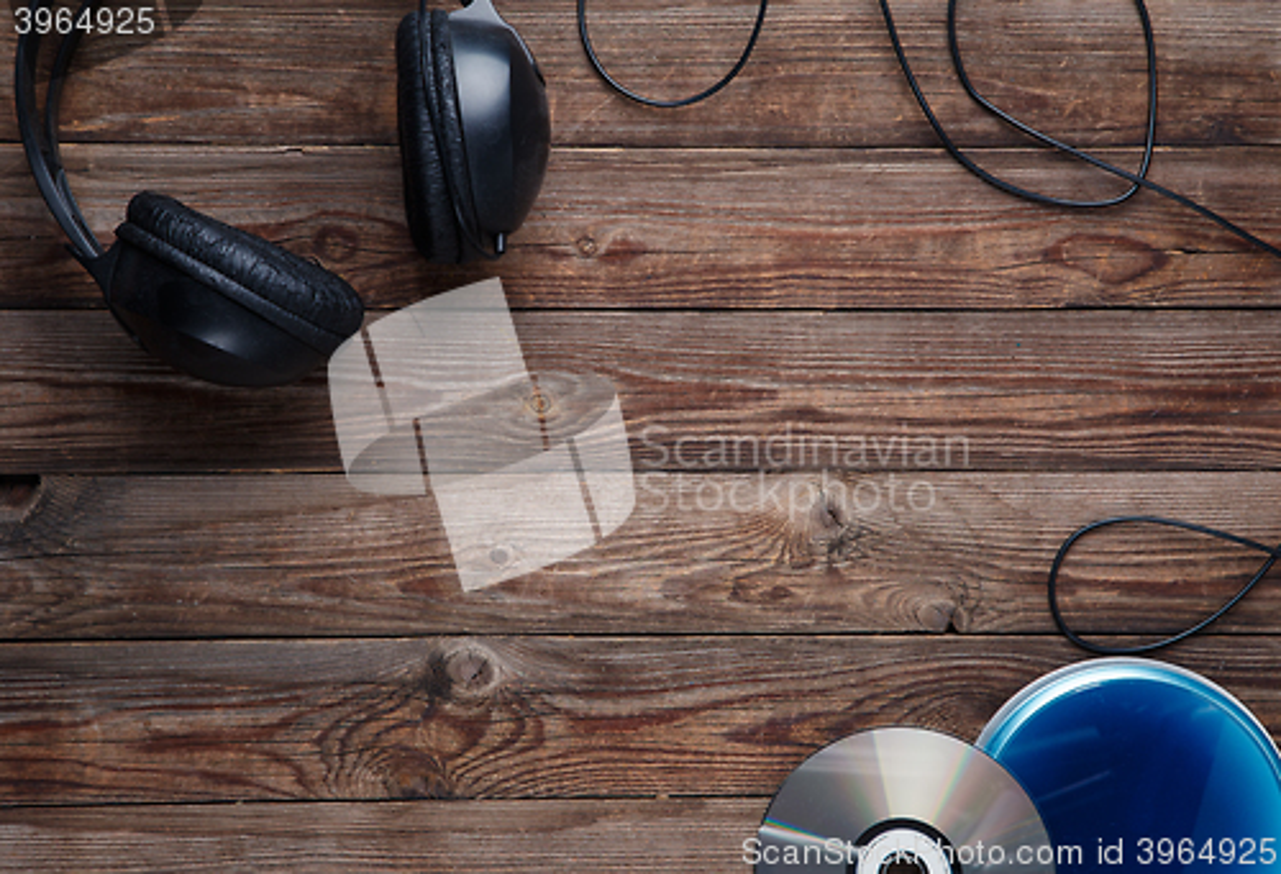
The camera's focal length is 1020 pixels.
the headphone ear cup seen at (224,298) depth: 36.4 cm.
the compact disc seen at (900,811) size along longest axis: 11.0 cm.
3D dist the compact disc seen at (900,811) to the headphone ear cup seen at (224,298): 32.7 cm.
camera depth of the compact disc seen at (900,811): 41.4 cm.
